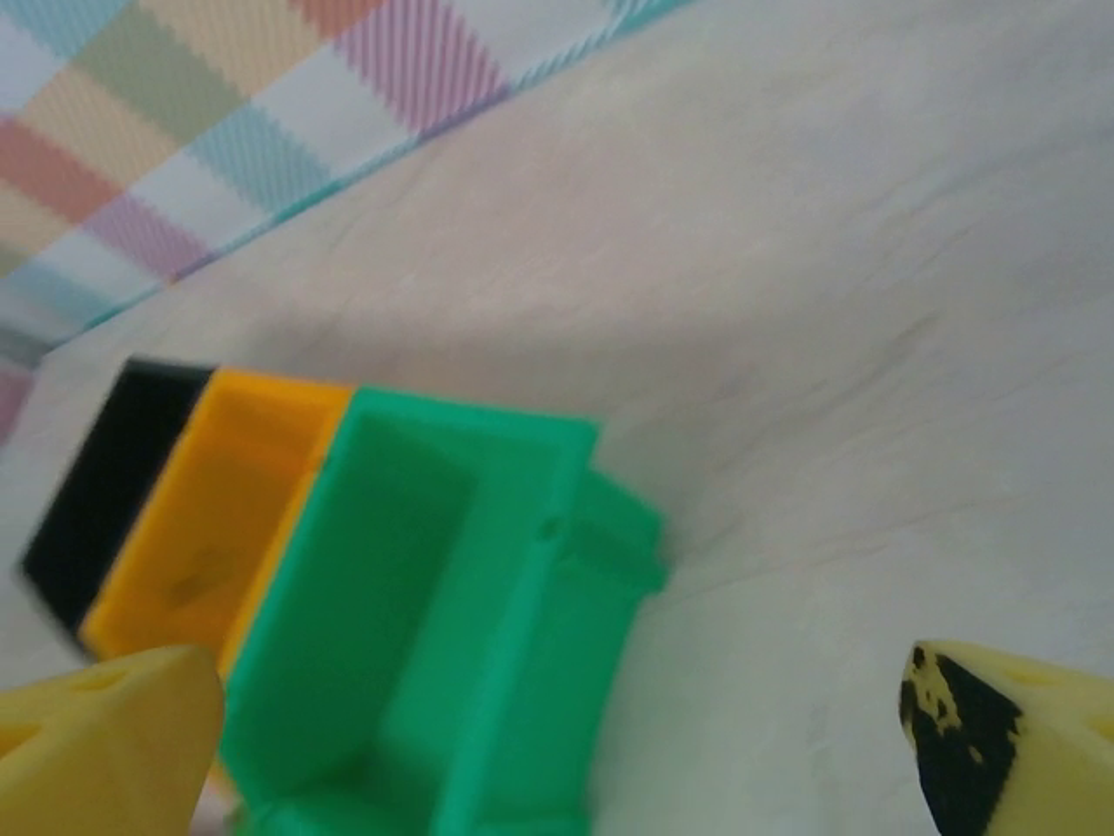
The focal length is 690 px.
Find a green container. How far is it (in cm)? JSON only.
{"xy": [420, 683], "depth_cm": 29.7}
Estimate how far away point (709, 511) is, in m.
0.260
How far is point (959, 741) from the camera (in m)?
0.080
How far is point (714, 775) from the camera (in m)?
0.222
